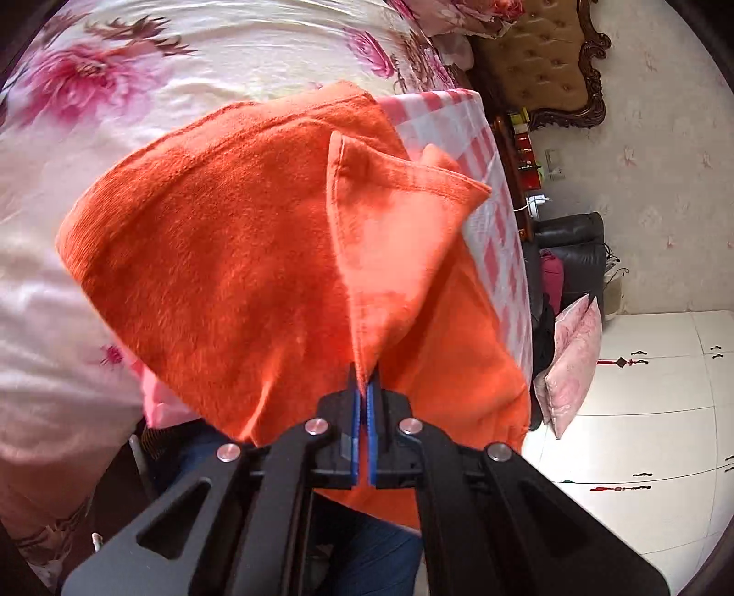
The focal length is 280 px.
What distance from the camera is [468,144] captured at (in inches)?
11.52

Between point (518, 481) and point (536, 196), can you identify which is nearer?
point (518, 481)

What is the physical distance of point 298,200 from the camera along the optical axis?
0.356 feet

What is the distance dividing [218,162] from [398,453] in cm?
11.2

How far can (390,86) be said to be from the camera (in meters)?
0.39

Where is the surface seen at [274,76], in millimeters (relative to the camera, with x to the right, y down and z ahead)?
(-97, -237, 215)

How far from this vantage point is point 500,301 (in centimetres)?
35.9

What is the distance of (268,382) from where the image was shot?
3.94 inches

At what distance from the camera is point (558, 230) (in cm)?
111.2

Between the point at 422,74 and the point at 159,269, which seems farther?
the point at 422,74

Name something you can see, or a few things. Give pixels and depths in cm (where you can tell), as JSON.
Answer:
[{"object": "tufted headboard", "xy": [542, 60]}, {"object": "floral bedsheet", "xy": [138, 92]}, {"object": "pink-and-white checked cloth", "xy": [496, 220], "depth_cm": 36.3}, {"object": "orange pants", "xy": [230, 257], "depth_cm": 9.0}]

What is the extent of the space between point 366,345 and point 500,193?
432 millimetres

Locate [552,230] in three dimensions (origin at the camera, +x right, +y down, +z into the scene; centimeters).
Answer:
(90.7, -34.4, 112.4)

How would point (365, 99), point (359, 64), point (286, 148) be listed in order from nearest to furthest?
point (286, 148) < point (365, 99) < point (359, 64)

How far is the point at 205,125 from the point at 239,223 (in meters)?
0.04

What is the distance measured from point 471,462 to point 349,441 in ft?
0.12

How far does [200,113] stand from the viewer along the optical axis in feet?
0.54

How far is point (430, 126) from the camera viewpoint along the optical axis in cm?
21.0
